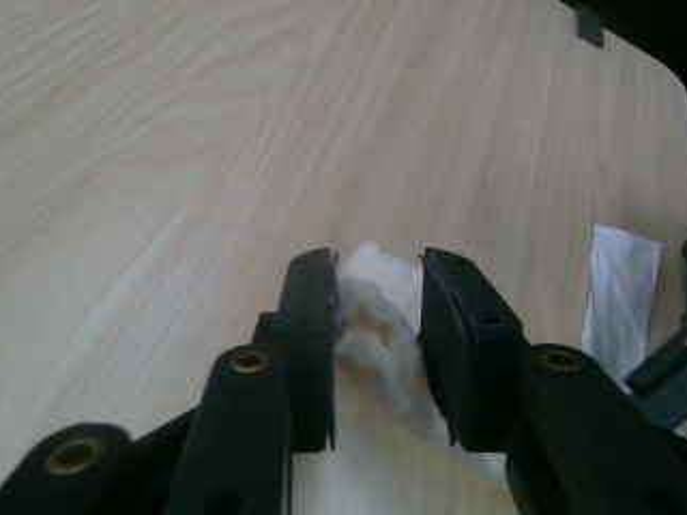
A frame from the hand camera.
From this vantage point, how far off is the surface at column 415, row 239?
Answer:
181 millimetres or so.
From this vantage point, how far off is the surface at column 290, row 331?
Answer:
72 millimetres or so.
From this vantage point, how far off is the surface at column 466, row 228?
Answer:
193 millimetres or so.
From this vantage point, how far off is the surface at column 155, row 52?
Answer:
182 millimetres or so.
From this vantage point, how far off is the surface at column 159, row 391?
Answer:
122 millimetres or so.
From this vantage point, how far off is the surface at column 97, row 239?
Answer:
137 millimetres or so.
